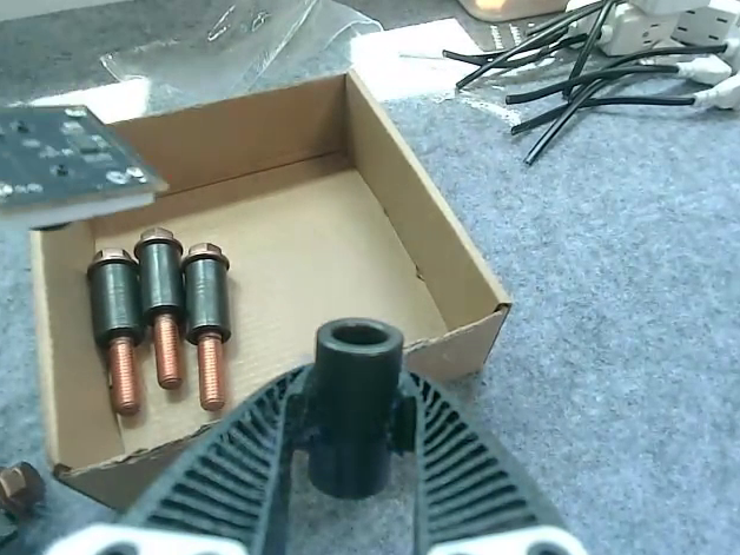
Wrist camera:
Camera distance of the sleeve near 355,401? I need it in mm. The sleeve near 355,401 sits about 112 millimetres away.
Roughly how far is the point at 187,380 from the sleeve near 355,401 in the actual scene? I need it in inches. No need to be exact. Close to 5 inches.
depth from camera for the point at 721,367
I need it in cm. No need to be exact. Maybe 23 centimetres.
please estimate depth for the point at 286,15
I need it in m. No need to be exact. The camera is 0.34 metres from the point at 286,15.
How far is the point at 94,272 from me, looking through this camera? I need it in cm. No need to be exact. Roughly 23 centimetres.
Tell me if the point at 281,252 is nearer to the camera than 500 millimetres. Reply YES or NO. YES
